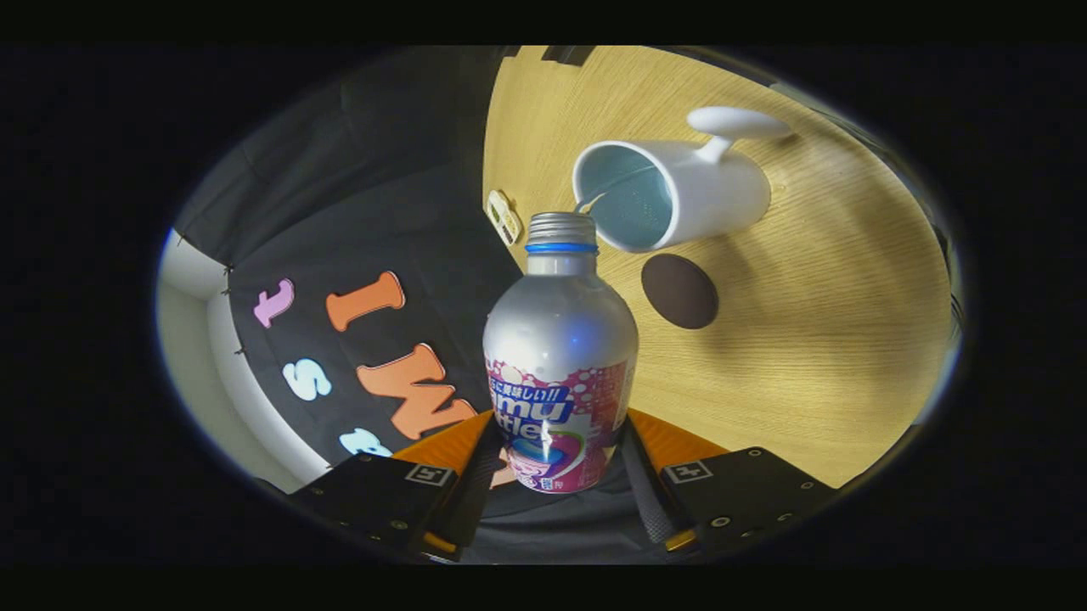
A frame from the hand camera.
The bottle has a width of 5.9 cm.
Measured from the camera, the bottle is 9.4 cm away.
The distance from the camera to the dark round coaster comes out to 22.0 cm.
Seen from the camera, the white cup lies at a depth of 9.2 cm.
